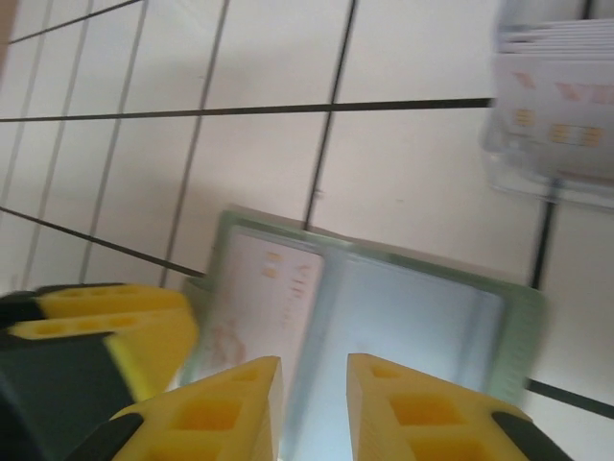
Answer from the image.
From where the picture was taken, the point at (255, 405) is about 2.6 inches away.
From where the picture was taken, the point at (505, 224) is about 5.4 inches away.
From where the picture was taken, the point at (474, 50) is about 6.0 inches away.
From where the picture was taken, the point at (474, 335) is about 5.2 inches away.
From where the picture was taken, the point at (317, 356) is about 6.4 inches away.
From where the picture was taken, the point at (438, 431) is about 2.3 inches away.
